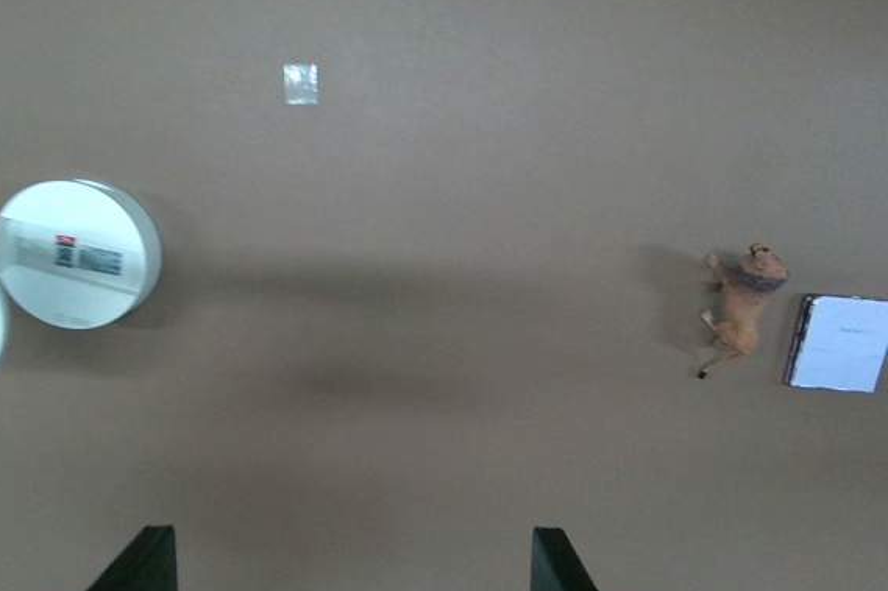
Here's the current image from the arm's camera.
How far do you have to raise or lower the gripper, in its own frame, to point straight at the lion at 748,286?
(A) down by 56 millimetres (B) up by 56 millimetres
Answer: (B) up by 56 millimetres
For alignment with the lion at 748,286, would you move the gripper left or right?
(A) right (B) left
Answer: (A) right
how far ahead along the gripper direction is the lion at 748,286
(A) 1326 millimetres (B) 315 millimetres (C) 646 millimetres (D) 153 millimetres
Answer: (B) 315 millimetres
